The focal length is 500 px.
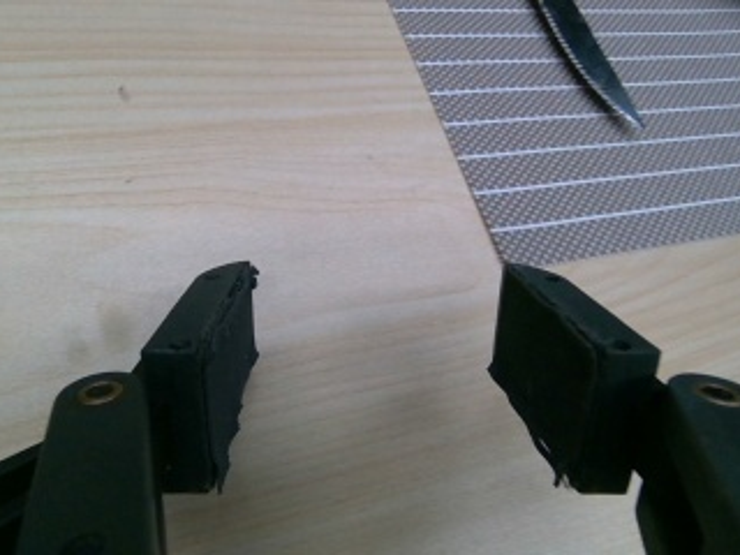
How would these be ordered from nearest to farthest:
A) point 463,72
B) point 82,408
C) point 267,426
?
point 82,408 → point 267,426 → point 463,72

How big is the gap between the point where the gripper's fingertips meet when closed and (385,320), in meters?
0.011

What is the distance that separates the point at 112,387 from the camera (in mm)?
66

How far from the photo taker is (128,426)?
2.30 inches

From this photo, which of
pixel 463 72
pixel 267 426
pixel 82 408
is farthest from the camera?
pixel 463 72

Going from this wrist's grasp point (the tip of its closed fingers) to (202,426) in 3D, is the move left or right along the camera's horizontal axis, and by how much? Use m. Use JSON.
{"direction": "left", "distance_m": 0.025}

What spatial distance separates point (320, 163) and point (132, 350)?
0.228ft

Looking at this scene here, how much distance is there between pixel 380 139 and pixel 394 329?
0.193ft

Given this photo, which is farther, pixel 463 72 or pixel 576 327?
pixel 463 72

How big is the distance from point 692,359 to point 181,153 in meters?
0.149

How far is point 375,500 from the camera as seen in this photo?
0.349 feet

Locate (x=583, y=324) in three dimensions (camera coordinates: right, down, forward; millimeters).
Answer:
(32, 7, 78)

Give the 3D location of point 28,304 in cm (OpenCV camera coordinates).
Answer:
(-7.5, 0.6, 10.5)

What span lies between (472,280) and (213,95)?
0.089m

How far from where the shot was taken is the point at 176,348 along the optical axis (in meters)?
0.068

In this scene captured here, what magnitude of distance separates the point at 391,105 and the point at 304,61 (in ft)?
0.101

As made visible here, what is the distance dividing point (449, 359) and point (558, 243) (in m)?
0.051

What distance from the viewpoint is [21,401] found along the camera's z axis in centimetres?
9.7

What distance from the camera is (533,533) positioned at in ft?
0.367

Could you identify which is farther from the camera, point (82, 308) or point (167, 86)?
point (167, 86)

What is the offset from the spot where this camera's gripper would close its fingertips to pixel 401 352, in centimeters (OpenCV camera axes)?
(0.6, 1.1, 0.8)

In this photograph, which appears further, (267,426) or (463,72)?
(463,72)

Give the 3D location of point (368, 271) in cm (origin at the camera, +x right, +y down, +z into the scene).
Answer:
(-0.1, -0.1, 12.9)

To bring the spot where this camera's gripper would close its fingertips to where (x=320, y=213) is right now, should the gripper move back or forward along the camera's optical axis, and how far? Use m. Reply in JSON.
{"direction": "forward", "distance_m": 0.019}

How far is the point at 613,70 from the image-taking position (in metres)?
0.184

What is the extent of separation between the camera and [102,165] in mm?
123

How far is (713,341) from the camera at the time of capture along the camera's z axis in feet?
0.479
